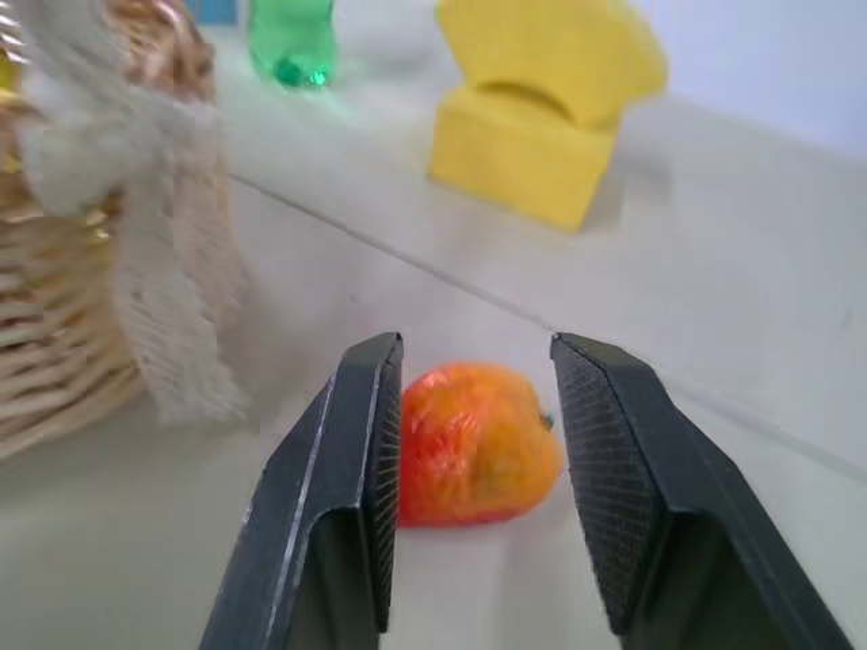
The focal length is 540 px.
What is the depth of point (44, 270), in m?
0.121
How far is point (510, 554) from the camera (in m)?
0.164
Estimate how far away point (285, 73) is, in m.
0.362
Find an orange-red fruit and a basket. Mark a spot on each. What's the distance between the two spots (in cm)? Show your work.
Orange-red fruit: at (474, 440), depth ≈ 14.7 cm
Basket: at (61, 371), depth ≈ 14.0 cm
Offset across the image ≈ 11.1 cm
Depth offset = 14.7 - 14.0 = 0.7 cm
Total distance = sqrt(offset across the image^2 + depth offset^2) = sqrt(11.1^2 + 0.7^2) = 11.1 cm
